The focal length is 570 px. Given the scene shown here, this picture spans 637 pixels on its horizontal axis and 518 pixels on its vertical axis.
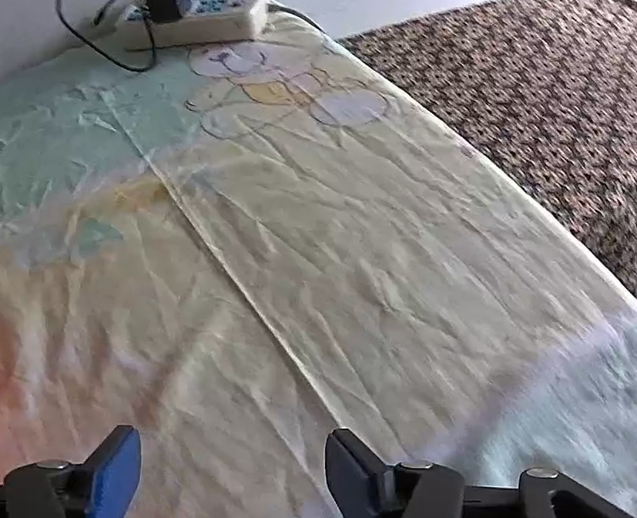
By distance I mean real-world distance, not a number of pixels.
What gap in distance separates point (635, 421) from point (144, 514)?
0.848ft

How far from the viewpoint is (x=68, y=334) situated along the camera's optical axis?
1.083 ft

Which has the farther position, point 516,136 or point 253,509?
point 516,136

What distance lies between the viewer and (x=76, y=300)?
0.348m

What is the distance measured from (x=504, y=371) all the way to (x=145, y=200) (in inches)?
10.75

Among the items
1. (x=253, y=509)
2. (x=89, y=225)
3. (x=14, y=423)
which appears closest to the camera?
(x=253, y=509)

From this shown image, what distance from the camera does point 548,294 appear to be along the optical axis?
327mm

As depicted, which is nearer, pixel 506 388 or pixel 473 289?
pixel 506 388

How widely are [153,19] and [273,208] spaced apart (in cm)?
29.9

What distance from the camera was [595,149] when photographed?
24.14 inches

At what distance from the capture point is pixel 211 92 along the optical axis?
50.2 cm

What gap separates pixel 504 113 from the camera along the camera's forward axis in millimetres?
665

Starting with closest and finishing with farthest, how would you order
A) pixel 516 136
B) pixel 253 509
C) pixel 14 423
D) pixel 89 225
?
pixel 253 509 → pixel 14 423 → pixel 89 225 → pixel 516 136

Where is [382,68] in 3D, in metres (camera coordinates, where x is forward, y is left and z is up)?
(0.744, -0.090, 0.255)

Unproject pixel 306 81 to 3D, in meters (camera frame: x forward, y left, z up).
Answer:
(0.501, 0.008, 0.159)

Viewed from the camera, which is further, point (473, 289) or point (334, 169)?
point (334, 169)

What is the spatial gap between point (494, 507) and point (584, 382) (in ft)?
0.760

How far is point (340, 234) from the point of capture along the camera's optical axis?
37.0cm

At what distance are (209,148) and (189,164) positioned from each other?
2.3 centimetres

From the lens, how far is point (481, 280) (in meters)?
0.338

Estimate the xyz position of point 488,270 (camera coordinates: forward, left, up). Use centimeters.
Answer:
(34.2, -10.4, -0.6)

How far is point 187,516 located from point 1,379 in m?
0.153

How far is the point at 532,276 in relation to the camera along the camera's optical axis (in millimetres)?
337
